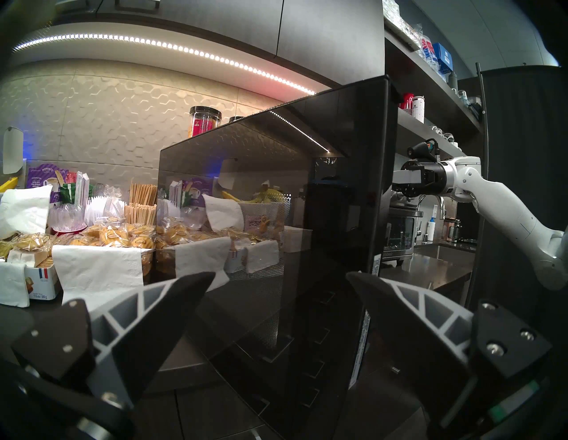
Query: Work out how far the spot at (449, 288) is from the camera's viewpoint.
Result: Around 699 mm.
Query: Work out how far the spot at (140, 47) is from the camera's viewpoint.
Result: Around 528 mm.
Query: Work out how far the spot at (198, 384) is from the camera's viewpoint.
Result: Around 272 mm.
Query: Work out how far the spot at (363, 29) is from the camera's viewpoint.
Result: Around 658 mm.
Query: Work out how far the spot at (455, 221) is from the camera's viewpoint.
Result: Around 1684 mm.
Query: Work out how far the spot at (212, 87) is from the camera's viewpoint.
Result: Around 782 mm.
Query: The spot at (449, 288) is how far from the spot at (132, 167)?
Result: Looks like 1196 mm.
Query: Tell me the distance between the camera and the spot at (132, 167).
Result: Approximately 685 mm.
